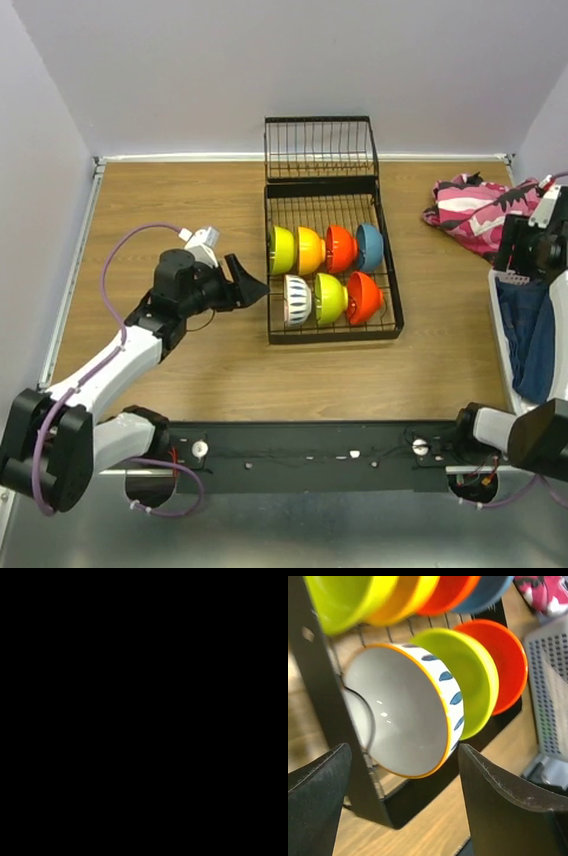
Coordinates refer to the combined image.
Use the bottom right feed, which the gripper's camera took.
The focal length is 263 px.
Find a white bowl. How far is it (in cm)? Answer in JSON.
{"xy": [400, 717], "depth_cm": 22.0}
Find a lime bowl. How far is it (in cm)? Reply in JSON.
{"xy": [470, 681], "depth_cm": 24.3}
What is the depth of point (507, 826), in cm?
7.4
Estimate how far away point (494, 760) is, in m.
0.461
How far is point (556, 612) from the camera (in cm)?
60.7
